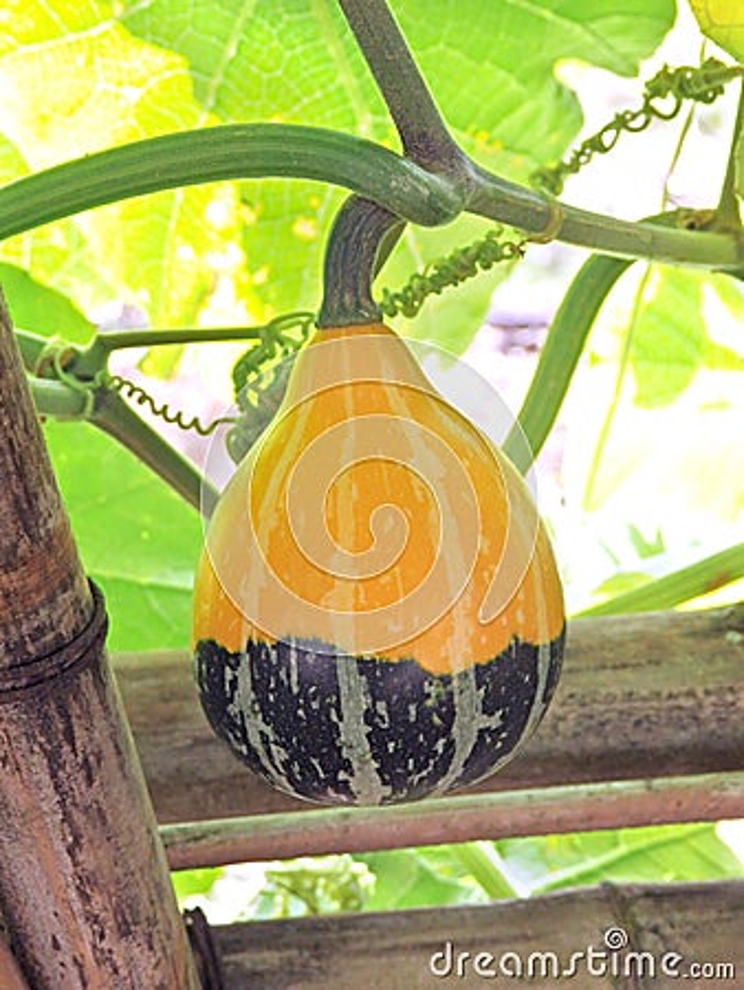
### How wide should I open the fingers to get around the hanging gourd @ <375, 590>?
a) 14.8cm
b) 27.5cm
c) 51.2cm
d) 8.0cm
d) 8.0cm

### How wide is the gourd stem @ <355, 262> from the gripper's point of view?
1.1cm

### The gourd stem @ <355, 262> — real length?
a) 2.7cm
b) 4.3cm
a) 2.7cm

